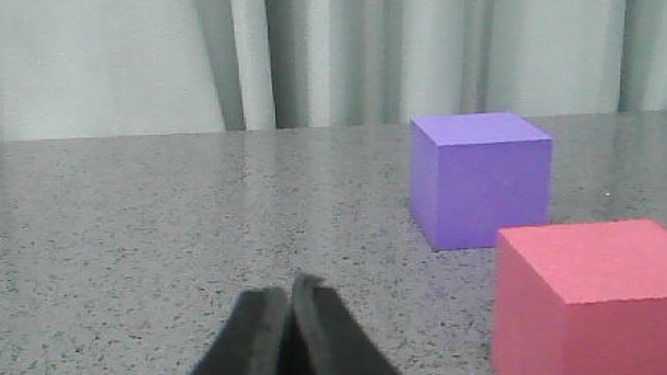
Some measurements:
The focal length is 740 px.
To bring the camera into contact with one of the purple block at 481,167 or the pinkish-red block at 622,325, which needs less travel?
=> the pinkish-red block
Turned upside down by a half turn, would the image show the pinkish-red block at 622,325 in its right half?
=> no
